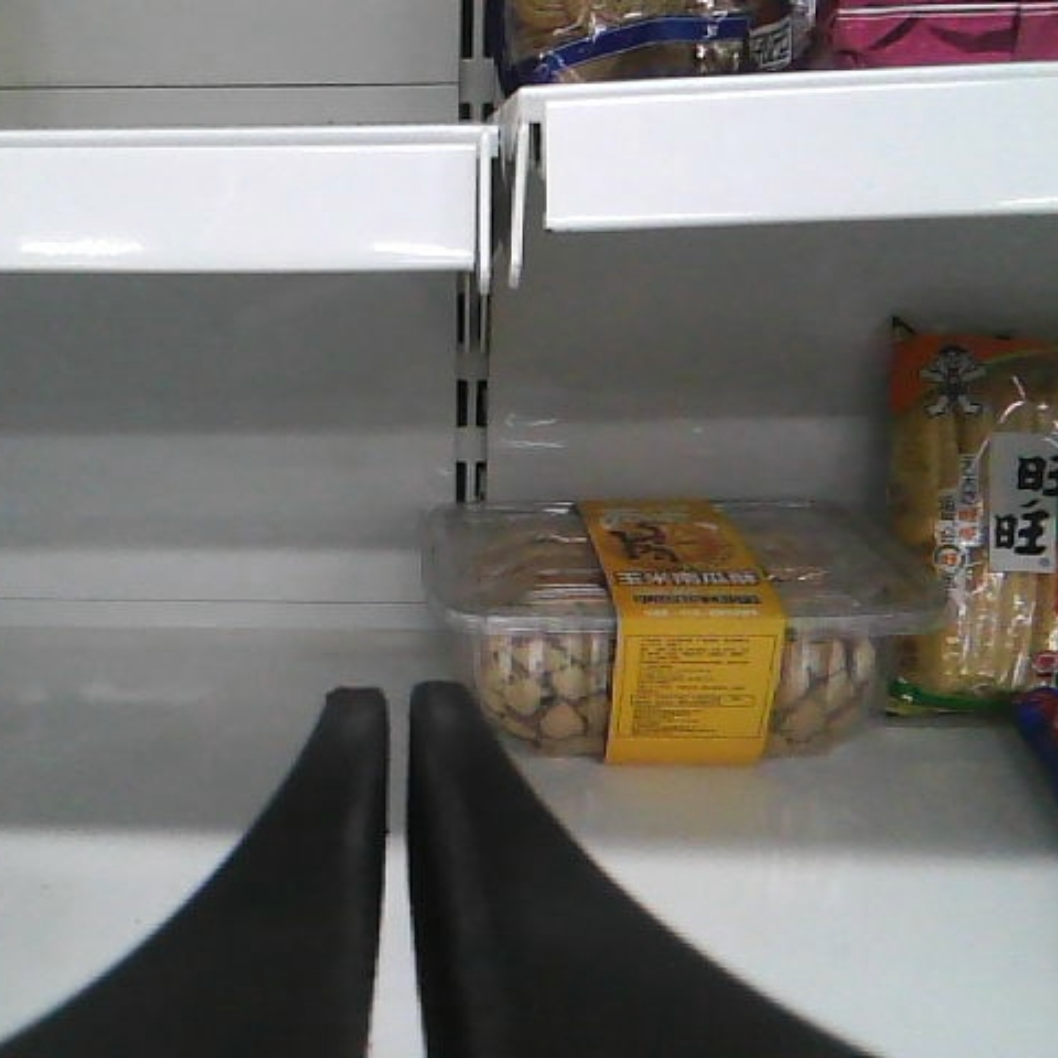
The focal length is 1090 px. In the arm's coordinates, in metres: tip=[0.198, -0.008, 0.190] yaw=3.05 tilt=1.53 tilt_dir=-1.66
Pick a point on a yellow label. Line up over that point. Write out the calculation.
Yellow label: pixel (677, 629)
Going straight down, the gripper lands: below the image
Error right in the image ≈ 0.123 m
Error up in the image ≈ 0.319 m
Image right, in the arm's axes = (cos(yaw), sin(yaw)) = (cos(3.05), sin(3.05)) = (-0.996, 0.091)
Image up, in the arm's axes = (-sin(yaw), cos(yaw)) = (-0.091, -0.996)
Move = error right × image right + error up × image up = 0.123 × (-0.996, 0.091) + 0.319 × (-0.091, -0.996) = (-0.152, -0.307) m
Goal = tip + move = (0.198, -0.008) + (-0.152, -0.307) = (0.046, -0.315) m
Distance to move = √((-0.152)² + (-0.307)²) = 0.343 m
Already lined up (within 0.02 m)? 0.343 ≥ 0.02, so no
